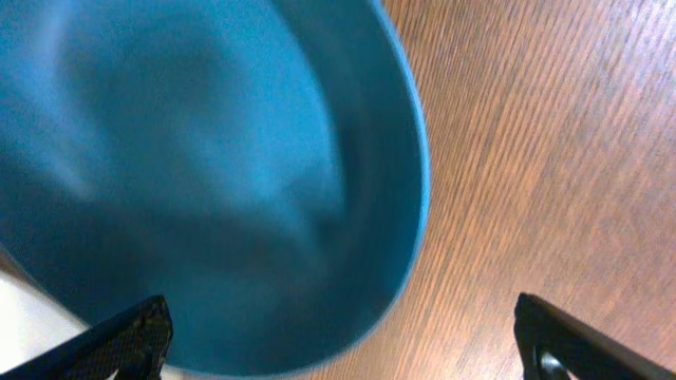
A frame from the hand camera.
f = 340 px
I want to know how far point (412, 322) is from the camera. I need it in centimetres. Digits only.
18.4
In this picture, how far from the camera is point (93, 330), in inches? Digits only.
2.9
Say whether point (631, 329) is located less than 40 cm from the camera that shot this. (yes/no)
yes
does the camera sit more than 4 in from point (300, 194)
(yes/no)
yes
